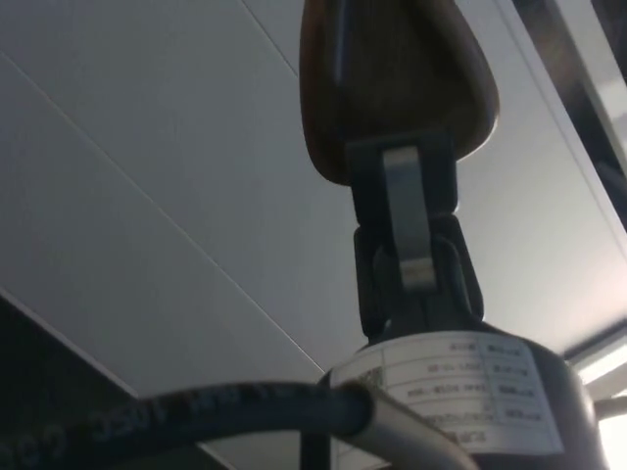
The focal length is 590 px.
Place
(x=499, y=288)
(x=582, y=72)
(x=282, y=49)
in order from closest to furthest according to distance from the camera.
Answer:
(x=282, y=49), (x=499, y=288), (x=582, y=72)

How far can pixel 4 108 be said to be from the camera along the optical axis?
110.1 centimetres

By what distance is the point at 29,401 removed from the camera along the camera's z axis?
1.391m

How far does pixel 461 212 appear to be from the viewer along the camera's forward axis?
1298 mm

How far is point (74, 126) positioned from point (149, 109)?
14.5cm

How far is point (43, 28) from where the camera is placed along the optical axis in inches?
40.98

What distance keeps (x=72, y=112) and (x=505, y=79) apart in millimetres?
835

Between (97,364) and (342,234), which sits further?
(97,364)

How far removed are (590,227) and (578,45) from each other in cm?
59.7

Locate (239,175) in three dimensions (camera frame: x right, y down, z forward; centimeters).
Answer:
(-15.1, -14.0, 118.9)

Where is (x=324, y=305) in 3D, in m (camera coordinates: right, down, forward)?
(0.021, 0.137, 1.352)

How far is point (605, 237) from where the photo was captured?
1340 mm

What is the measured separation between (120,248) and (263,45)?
1.689ft

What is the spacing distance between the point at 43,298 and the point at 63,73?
0.496 metres

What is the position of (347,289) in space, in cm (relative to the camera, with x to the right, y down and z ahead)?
(7.2, 9.8, 133.0)

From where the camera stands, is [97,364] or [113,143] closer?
[113,143]

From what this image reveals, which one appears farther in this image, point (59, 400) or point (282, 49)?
point (59, 400)

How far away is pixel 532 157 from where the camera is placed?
1259 millimetres

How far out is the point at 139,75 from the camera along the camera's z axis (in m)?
1.088

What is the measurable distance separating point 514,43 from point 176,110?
0.663 metres

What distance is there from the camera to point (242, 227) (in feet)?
4.085

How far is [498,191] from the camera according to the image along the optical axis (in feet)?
4.210

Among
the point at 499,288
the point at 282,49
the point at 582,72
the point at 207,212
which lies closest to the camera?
the point at 282,49
